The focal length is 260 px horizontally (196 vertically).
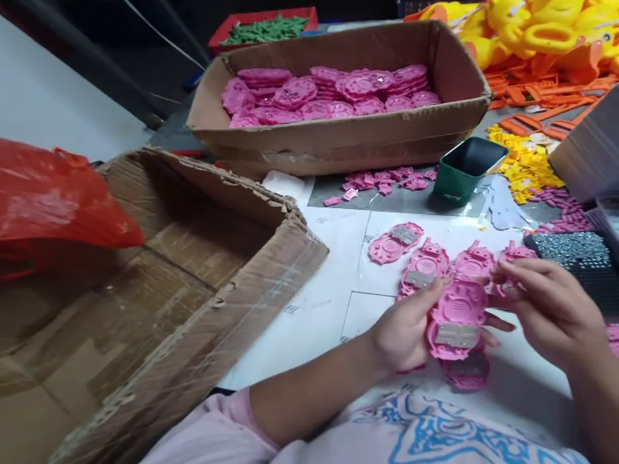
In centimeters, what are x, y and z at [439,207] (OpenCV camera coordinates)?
(20.8, -5.1, 38.8)

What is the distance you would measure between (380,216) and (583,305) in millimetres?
283

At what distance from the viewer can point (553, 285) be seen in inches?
6.78

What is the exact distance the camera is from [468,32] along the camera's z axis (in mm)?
514

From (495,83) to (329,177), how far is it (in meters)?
0.424

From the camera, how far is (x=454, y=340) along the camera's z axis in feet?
0.730

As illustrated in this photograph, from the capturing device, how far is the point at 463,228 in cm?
36.1

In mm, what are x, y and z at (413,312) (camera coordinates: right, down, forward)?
(88, 90, 214)

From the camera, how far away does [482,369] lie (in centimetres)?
27.1

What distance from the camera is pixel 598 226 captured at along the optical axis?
291 millimetres

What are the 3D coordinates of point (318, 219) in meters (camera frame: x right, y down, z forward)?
(0.018, -0.028, 0.446)

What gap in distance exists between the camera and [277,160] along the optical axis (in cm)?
42.7

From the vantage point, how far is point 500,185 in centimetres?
37.1

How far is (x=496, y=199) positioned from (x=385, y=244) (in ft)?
0.661

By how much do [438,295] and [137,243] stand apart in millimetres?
380

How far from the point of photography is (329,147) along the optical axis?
15.31 inches
